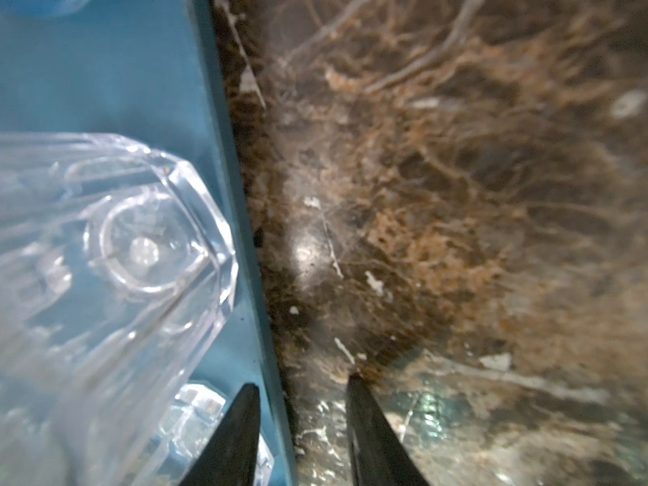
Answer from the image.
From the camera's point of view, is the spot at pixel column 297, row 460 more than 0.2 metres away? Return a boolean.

False

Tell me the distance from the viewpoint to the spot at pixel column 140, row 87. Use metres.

0.068 metres.

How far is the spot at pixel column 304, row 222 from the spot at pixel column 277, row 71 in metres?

0.035 metres.

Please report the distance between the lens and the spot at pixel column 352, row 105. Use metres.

0.062 metres.

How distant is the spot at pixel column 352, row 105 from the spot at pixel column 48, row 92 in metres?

0.087 metres.

